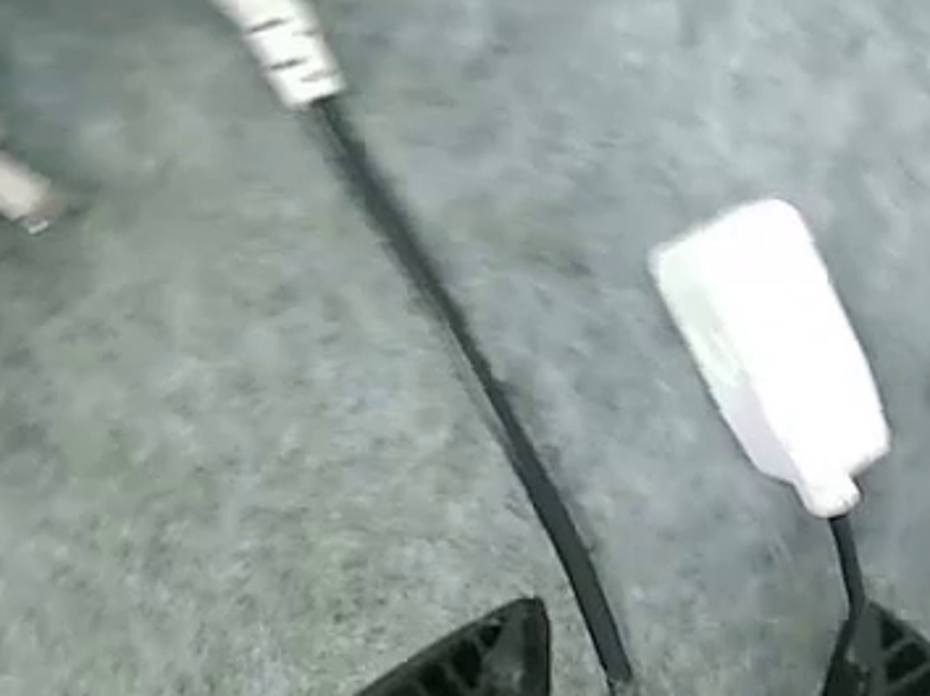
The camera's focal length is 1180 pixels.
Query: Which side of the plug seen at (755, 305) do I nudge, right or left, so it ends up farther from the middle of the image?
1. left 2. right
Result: 1. left
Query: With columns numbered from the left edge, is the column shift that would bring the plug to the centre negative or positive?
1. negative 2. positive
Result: 1. negative
